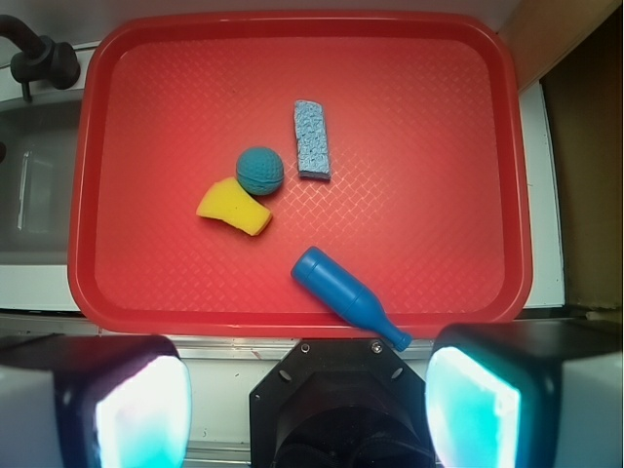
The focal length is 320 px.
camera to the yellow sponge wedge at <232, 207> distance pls About 27.1 cm.
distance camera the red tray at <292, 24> I'd estimate 30.9 cm.
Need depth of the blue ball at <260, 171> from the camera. Close to 27.1 cm.
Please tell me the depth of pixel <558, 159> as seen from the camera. Approximately 29.9 cm.
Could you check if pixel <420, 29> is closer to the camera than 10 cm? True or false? false
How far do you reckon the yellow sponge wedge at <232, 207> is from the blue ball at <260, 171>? About 3.9 cm.
